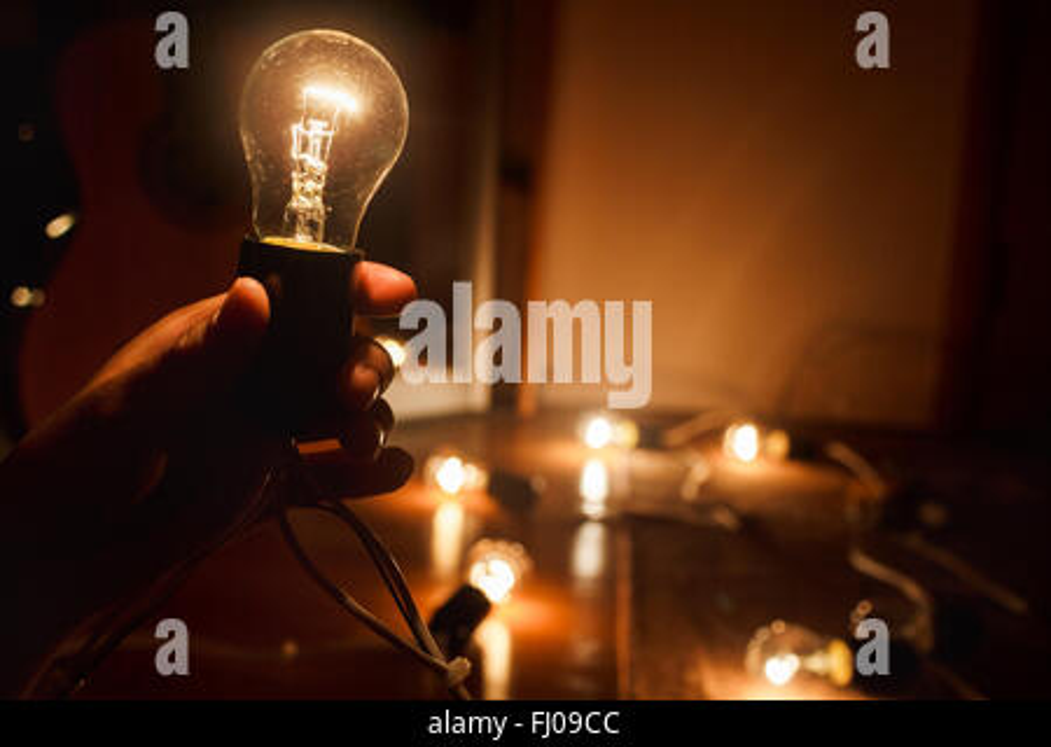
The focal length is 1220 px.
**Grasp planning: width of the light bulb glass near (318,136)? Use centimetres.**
Looks like 6.3 cm.

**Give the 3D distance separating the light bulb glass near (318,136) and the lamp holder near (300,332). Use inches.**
4.4 in or so.

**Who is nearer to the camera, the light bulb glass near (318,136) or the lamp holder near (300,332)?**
The lamp holder is nearer the lens.

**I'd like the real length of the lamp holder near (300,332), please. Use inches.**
Looks like 2.4 in.

